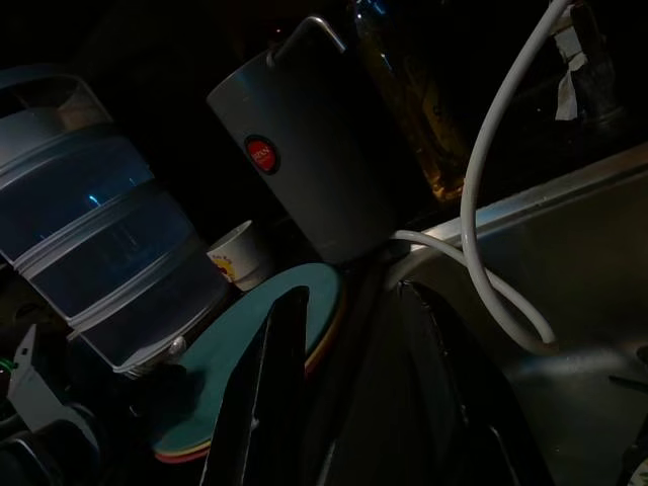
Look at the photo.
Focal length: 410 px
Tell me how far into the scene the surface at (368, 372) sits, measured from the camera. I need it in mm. around 354 mm
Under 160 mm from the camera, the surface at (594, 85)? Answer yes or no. no
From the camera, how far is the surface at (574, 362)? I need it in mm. around 447 mm
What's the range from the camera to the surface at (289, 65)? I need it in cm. around 41.4 cm
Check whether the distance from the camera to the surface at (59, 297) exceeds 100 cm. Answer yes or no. no
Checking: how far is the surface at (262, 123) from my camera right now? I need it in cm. around 43.3 cm
